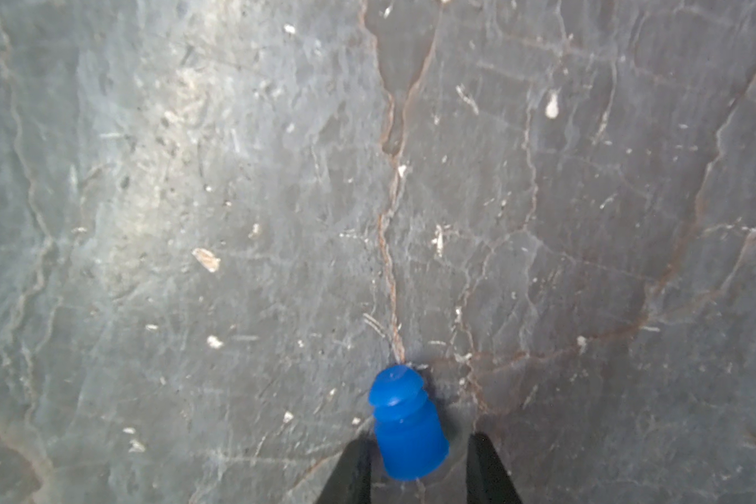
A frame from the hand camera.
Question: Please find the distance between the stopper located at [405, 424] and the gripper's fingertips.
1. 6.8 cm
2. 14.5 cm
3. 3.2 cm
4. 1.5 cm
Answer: 4

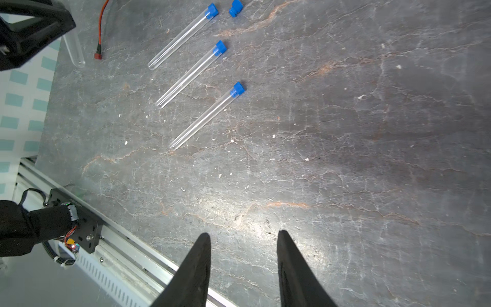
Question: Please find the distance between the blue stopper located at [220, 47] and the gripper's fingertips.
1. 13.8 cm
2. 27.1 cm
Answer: 2

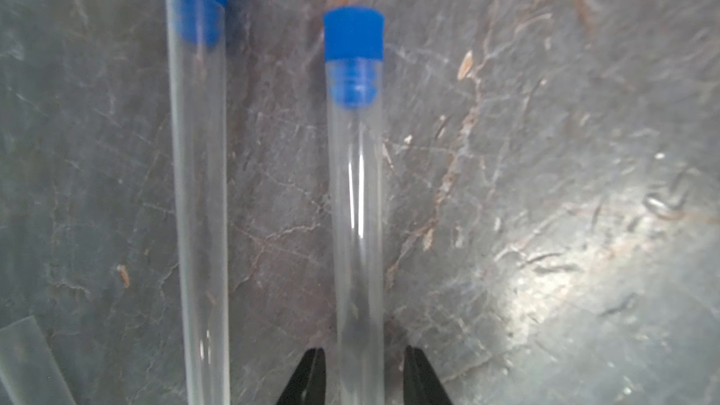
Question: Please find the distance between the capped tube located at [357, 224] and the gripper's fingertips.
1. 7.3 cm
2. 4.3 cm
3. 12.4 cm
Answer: 2

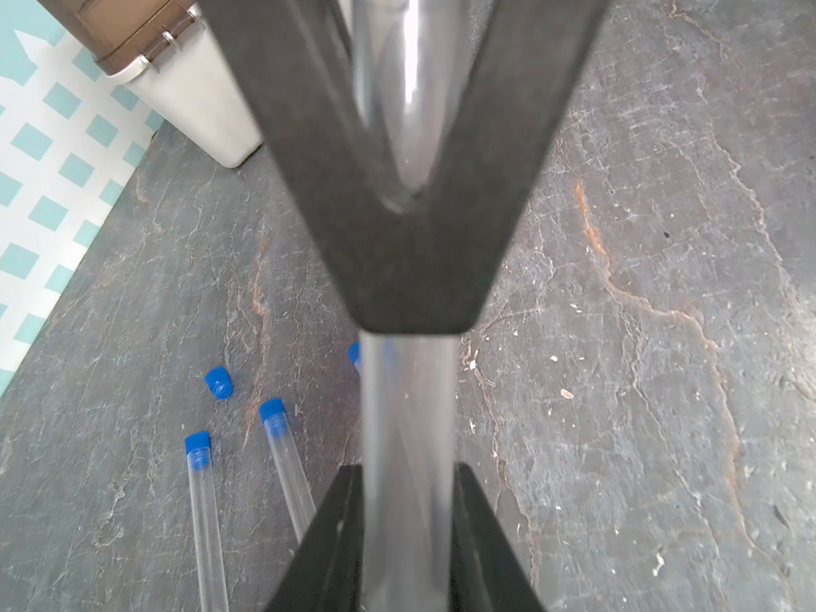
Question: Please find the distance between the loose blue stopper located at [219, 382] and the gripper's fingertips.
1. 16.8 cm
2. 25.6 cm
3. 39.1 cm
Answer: 2

